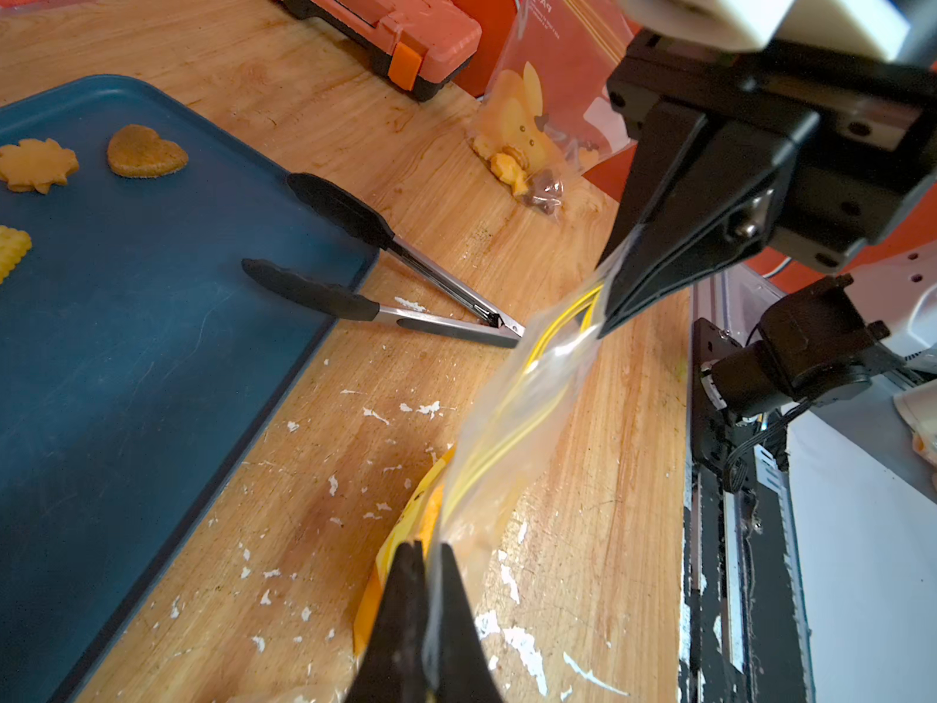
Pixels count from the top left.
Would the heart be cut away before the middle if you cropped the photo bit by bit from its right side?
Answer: No
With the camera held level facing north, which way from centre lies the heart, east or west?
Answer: West
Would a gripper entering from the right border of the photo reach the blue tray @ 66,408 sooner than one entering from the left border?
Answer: No
